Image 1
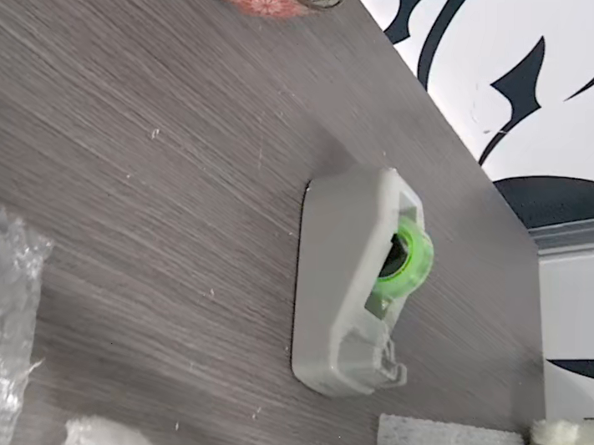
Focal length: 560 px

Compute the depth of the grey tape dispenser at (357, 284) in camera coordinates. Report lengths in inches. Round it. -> 13
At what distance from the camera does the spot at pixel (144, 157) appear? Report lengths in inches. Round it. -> 10
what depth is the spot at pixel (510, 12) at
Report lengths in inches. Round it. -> 22
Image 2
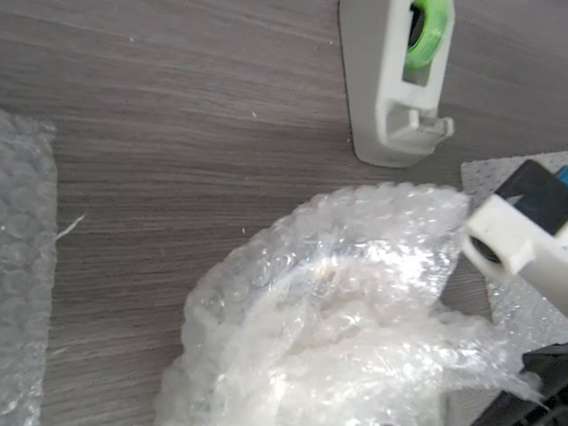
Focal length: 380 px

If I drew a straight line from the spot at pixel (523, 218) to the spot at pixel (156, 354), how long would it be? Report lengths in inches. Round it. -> 7
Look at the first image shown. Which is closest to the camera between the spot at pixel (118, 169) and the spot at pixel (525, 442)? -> spot at pixel (118, 169)
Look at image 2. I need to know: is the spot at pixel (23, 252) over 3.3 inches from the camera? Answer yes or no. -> Yes.
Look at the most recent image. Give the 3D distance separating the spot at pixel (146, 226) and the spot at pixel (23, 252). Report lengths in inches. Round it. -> 2
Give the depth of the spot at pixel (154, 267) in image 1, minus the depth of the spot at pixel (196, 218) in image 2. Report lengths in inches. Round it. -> 2
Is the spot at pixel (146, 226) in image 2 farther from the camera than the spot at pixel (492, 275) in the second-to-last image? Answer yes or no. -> No.
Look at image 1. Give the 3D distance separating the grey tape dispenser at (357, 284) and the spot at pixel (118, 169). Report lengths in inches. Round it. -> 6
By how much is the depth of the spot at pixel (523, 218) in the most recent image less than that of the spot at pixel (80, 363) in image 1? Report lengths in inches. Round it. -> 1
